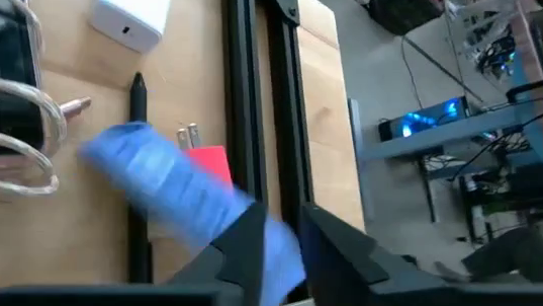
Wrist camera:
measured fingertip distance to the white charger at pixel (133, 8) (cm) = 15.4
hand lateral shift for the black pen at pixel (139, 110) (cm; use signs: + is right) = -8.1
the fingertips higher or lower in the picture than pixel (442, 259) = higher
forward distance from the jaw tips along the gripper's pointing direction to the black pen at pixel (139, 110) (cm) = 9.8
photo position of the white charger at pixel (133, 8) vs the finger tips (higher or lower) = higher
